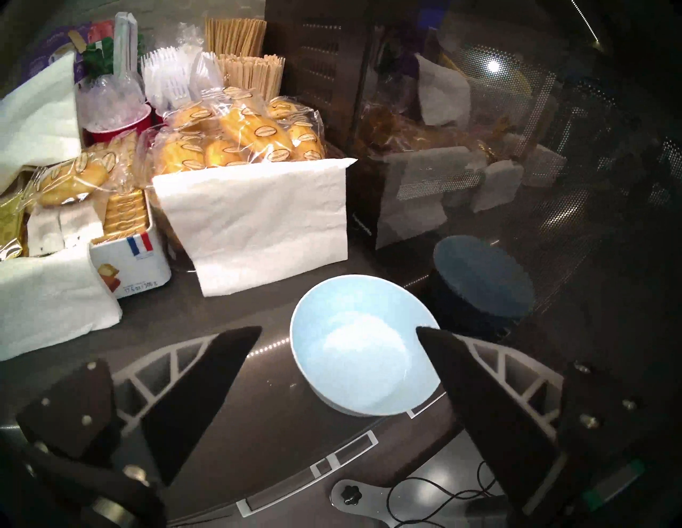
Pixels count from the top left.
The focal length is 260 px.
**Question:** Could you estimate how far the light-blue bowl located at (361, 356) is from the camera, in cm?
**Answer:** Around 22.8 cm

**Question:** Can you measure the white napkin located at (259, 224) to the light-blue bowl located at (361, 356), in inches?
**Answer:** Around 6.0 in

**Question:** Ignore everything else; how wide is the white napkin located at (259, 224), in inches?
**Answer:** Around 6.4 in

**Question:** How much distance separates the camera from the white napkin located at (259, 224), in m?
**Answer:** Around 0.241 m

